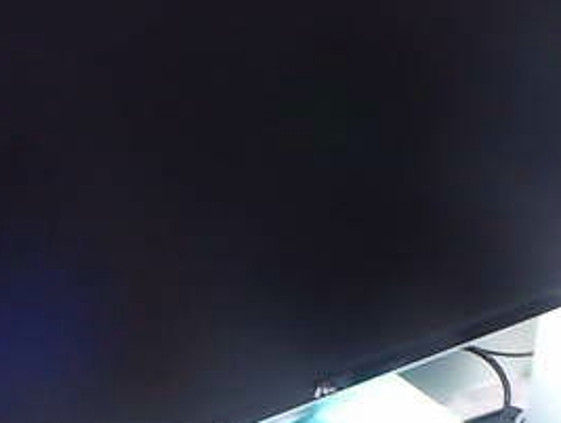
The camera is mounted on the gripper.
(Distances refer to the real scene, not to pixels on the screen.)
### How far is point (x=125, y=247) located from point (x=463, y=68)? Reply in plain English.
My estimate is 7.4 inches.

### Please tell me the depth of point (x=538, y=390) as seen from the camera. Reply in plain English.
Its depth is about 28.2 inches.

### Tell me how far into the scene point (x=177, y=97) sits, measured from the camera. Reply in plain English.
About 15.5 inches from the camera.

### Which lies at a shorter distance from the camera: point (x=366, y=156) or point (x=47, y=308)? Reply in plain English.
That's point (x=47, y=308).

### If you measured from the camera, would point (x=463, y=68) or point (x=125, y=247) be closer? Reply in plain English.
Point (x=125, y=247) is closer to the camera.

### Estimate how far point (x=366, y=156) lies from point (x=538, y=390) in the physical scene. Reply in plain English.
It's about 13.6 inches.

